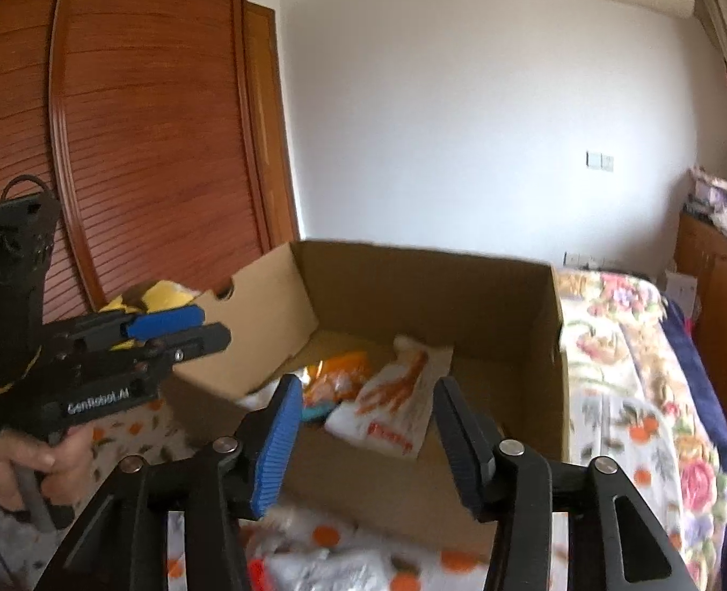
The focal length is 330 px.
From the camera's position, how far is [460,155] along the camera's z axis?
1695mm

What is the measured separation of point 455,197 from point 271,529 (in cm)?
189.6

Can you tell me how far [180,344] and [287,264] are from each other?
9.33 inches

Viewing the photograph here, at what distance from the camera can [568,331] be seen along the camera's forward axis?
31.28 inches

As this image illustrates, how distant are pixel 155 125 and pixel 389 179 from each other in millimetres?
1461

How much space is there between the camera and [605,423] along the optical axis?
238 millimetres

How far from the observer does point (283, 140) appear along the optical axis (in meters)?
1.979

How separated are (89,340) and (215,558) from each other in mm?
192

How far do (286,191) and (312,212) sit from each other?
9.67 inches

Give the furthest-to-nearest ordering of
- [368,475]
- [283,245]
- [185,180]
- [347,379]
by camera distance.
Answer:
[185,180], [283,245], [347,379], [368,475]

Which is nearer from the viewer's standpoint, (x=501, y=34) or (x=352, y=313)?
(x=352, y=313)

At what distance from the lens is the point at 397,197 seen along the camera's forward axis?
1.975 m

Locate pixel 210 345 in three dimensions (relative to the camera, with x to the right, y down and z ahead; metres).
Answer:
(-0.091, 0.029, 0.179)

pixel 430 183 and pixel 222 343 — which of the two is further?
pixel 430 183

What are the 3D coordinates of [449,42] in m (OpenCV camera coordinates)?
(0.467, -1.398, 1.385)

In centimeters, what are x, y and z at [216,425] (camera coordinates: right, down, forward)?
(-10.3, 9.1, 20.3)

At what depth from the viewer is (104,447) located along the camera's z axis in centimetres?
25.4

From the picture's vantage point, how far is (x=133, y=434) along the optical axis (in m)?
0.277

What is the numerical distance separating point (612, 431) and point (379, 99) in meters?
1.975

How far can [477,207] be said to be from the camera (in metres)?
1.795

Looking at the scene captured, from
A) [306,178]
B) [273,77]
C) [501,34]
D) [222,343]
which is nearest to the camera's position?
[222,343]

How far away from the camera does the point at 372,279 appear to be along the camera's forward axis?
36.9cm

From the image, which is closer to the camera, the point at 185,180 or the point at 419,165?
the point at 185,180
